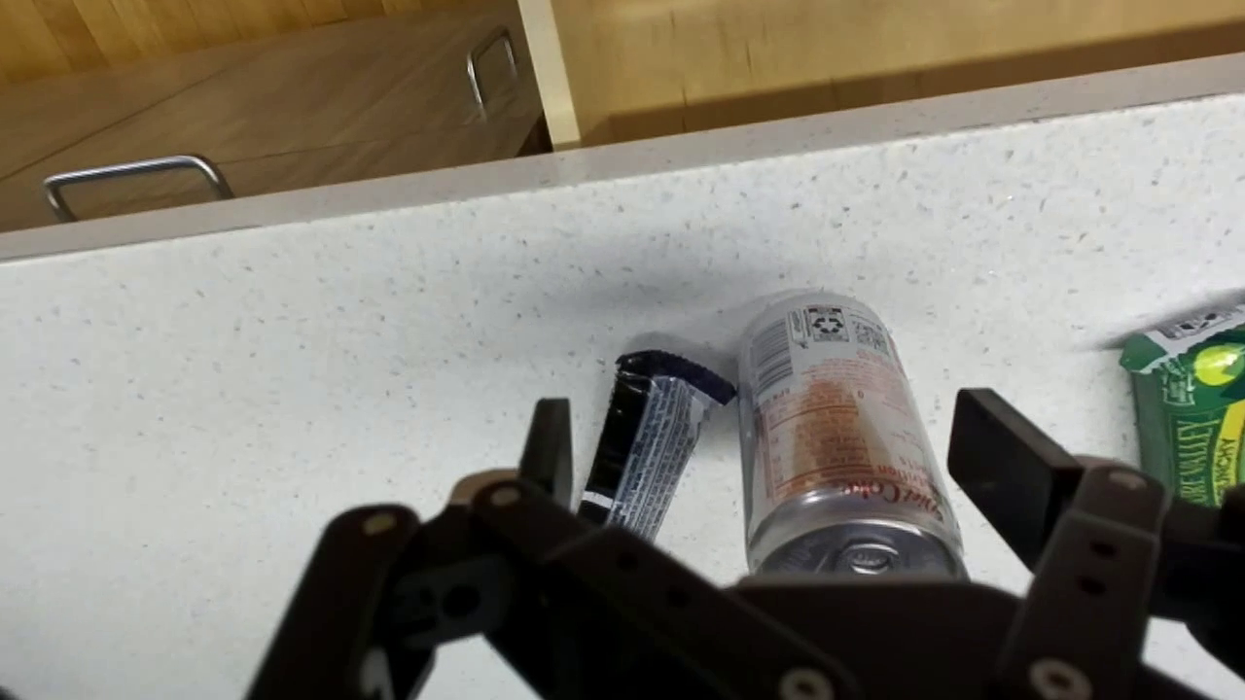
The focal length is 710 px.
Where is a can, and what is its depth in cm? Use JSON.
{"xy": [844, 492], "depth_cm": 17.9}
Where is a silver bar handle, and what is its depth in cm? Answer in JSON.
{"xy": [175, 161], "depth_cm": 37.6}
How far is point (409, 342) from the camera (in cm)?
28.3
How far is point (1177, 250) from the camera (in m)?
0.24
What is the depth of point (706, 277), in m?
0.26
